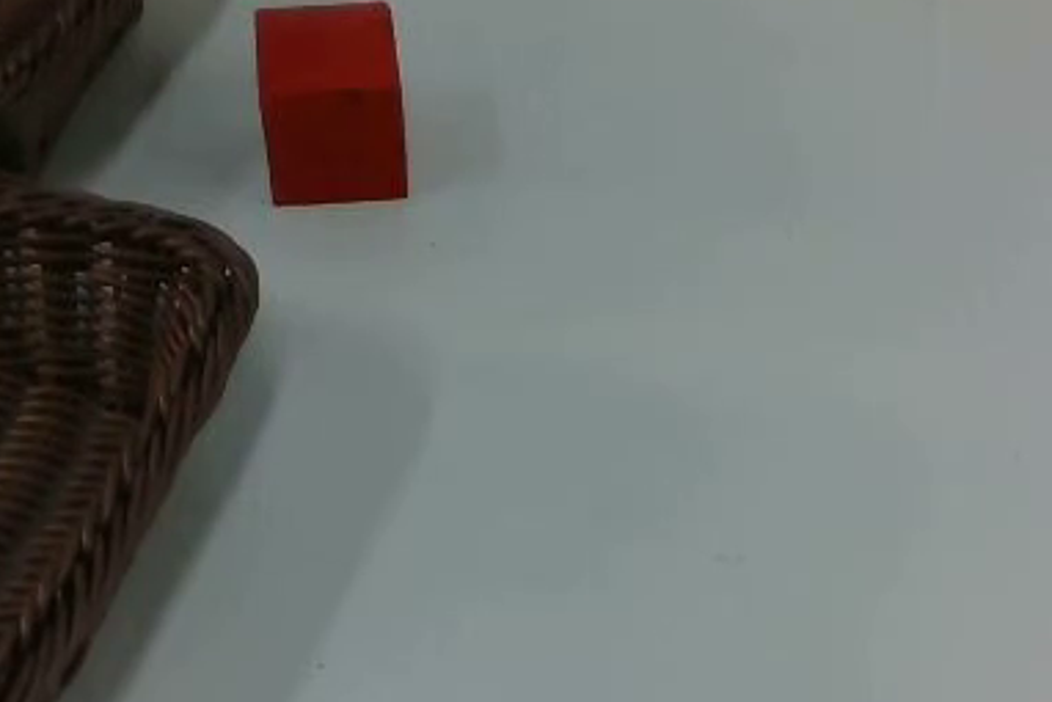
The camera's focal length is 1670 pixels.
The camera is thirty-eight centimetres above the table.
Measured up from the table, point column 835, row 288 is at zero centimetres.
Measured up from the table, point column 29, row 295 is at four centimetres.
